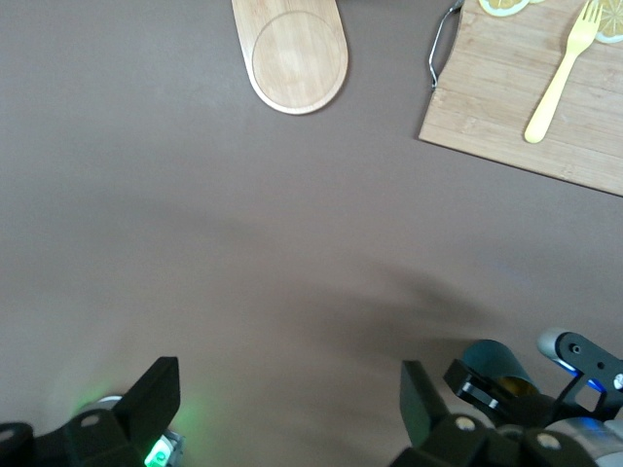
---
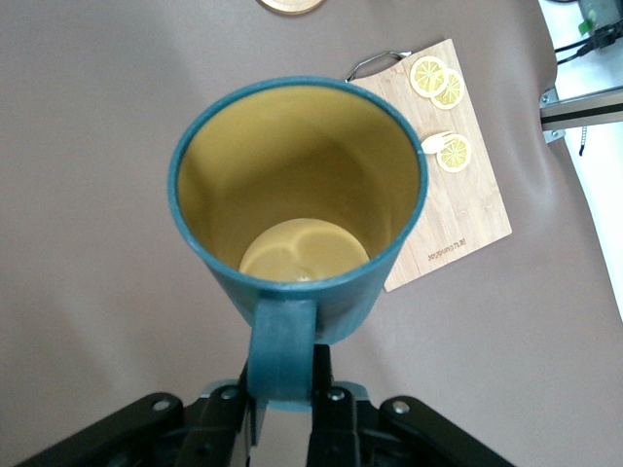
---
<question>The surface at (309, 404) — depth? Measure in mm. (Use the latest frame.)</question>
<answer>115 mm</answer>
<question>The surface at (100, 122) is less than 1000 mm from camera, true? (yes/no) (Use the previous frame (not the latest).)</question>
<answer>yes</answer>
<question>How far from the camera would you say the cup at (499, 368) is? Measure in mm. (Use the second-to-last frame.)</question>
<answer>473 mm</answer>
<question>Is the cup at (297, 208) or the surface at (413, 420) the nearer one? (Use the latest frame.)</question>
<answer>the surface at (413, 420)</answer>
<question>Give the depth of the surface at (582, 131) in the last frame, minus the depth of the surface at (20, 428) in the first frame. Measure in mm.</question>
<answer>522 mm</answer>
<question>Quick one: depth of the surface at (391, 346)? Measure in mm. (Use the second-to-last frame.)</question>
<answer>570 mm</answer>
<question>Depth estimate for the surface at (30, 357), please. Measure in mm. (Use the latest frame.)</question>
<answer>576 mm</answer>
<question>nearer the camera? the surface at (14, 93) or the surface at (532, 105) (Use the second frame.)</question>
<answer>the surface at (14, 93)</answer>
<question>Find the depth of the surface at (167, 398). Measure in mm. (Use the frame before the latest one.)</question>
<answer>140 mm</answer>
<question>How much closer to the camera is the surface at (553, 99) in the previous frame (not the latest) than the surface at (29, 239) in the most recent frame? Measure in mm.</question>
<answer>104 mm</answer>
